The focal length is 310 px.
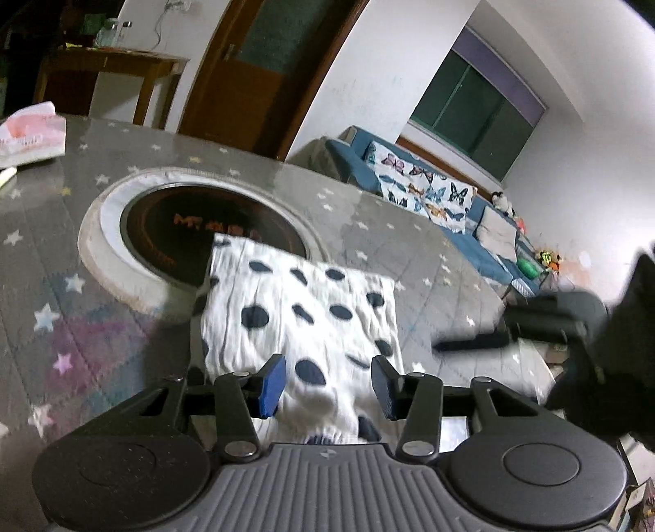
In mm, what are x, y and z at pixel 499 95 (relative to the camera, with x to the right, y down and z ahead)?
(1967, -2235, 2589)

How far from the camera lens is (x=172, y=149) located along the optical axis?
1.507ft

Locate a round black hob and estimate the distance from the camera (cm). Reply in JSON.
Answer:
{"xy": [197, 221], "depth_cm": 33.9}

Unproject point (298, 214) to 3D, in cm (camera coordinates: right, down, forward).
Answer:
(-4.9, -11.7, 46.9)

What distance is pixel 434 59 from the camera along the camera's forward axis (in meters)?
1.779

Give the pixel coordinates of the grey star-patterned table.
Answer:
(49, 254)

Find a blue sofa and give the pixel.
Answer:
[466,245]

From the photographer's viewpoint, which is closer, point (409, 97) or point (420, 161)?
point (409, 97)

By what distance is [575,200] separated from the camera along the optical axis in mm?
2414

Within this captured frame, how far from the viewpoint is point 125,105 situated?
153.5 centimetres

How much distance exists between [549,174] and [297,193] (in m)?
3.627

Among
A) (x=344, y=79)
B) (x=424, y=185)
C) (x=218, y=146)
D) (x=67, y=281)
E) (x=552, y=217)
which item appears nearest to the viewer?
(x=67, y=281)

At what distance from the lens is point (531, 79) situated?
7.630ft

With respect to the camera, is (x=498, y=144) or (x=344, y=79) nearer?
(x=344, y=79)

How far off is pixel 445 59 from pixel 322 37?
55.97 inches

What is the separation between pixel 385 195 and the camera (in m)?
2.011

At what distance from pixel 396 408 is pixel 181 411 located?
7.1 cm

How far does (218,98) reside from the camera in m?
1.890

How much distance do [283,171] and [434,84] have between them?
289.8cm

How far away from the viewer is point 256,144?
2228mm
